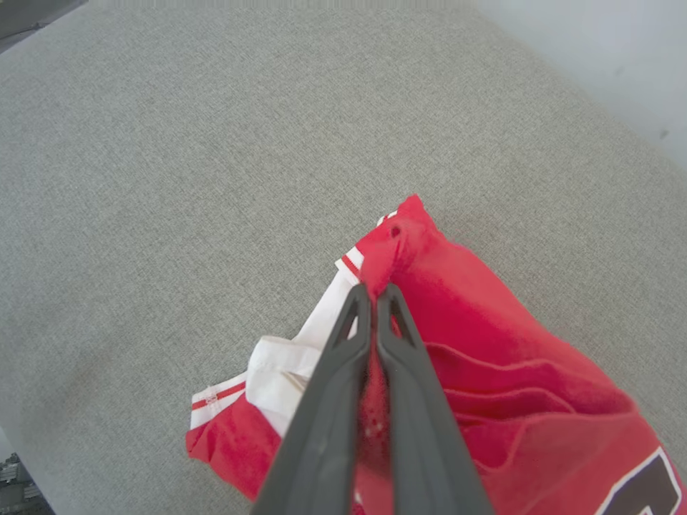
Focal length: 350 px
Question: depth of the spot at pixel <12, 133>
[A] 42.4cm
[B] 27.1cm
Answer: [B] 27.1cm

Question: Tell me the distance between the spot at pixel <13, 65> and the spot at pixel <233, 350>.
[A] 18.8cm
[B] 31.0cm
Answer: [B] 31.0cm

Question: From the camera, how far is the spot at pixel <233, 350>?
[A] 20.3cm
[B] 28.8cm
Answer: [A] 20.3cm

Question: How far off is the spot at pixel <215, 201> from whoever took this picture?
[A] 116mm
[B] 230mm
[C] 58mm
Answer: [B] 230mm

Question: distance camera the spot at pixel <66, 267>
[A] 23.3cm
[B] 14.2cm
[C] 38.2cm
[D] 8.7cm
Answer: [A] 23.3cm

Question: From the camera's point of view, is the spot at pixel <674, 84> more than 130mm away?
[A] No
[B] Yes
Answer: [B] Yes

